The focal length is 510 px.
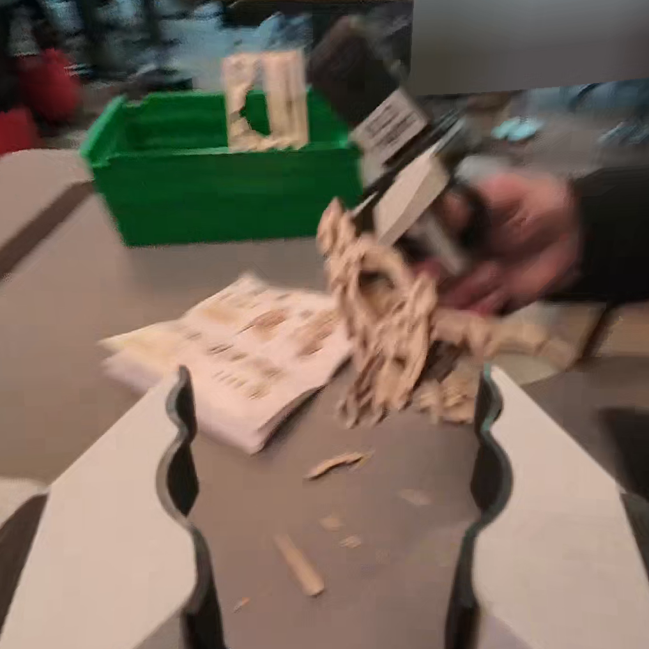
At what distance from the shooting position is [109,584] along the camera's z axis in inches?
2.66

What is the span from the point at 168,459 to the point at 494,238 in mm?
275

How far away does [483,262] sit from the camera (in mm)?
328

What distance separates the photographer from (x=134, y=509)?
0.081 m

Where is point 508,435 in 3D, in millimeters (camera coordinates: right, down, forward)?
(37, 23, 100)

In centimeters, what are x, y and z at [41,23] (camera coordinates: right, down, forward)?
(-161.9, -164.7, 337.2)

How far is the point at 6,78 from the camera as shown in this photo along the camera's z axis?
8.500 feet

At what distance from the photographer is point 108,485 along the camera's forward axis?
3.43 inches

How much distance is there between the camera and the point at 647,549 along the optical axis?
0.235ft

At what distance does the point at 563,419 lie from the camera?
38.7 centimetres

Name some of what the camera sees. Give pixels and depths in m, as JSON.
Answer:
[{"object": "grey table", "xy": [1, 338], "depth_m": 0.483}]

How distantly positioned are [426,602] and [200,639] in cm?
24.8

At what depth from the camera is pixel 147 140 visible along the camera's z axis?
747 mm
